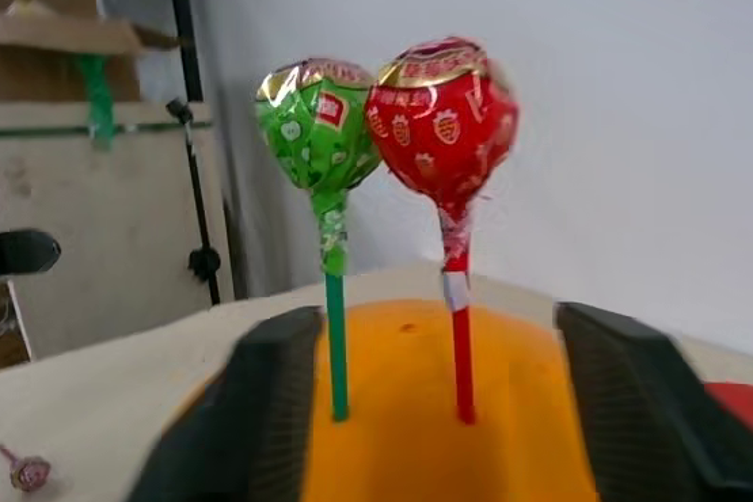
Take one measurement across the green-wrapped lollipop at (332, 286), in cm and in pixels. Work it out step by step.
Real size: about 8.5 cm
Edge pixels: (310, 58), (346, 417)
Apparent size = sqrt((346 - 310)^2 + (417 - 58)^2) = 361 px
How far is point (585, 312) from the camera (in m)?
0.094
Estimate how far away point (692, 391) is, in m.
0.067
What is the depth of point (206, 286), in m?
1.039
